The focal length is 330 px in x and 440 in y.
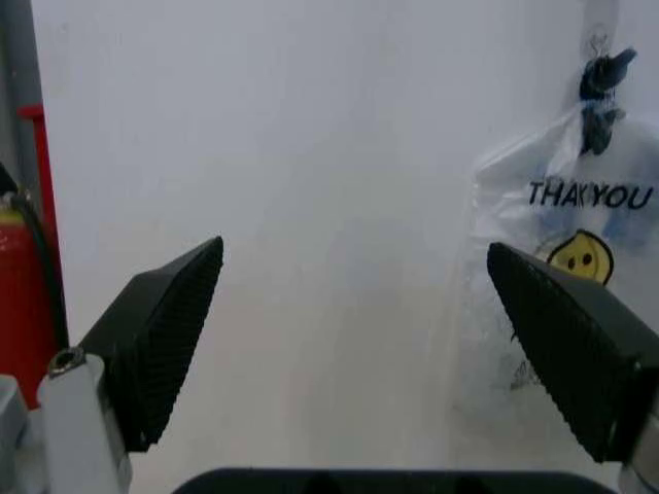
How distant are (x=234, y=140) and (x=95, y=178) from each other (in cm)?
23.1

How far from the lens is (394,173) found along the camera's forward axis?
19.19 inches

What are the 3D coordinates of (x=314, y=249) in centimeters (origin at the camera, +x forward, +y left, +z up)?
(51.3, 2.0, -0.1)

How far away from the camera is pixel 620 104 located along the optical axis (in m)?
0.453

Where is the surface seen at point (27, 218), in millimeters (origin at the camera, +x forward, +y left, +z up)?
(555, 504, 38)

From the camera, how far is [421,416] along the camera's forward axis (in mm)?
541

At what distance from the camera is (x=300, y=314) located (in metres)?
0.530

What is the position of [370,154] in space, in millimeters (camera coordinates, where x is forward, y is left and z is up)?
(486, -61, 102)

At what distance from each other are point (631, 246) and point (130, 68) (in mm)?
753

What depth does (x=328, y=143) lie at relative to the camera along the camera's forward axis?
48.8cm

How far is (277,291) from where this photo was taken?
52.7 cm

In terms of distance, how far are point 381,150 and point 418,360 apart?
9.87 inches

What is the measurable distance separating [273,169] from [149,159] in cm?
19.3

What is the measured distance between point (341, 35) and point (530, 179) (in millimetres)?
302

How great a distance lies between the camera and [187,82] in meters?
0.489

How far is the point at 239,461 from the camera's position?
0.576m

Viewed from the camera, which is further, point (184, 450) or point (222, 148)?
point (184, 450)

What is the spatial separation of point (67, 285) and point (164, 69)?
318mm

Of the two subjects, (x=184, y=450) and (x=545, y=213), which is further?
(x=184, y=450)

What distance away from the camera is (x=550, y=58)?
0.450 metres
